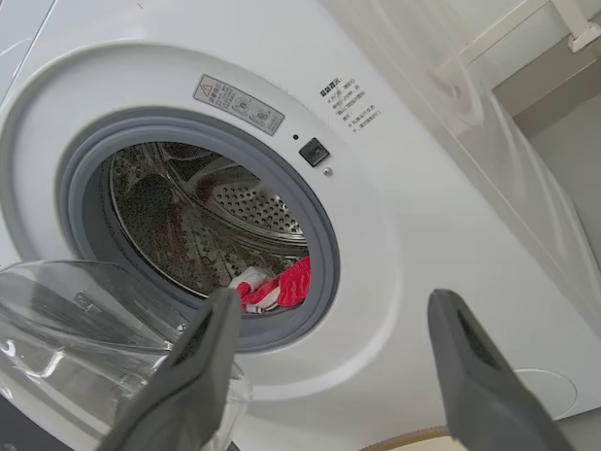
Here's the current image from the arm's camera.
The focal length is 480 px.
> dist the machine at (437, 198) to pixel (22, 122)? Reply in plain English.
Estimated: 16.4 in.
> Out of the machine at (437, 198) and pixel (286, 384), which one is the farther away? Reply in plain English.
Pixel (286, 384).
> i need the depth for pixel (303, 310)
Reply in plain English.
Maybe 22.6 in.
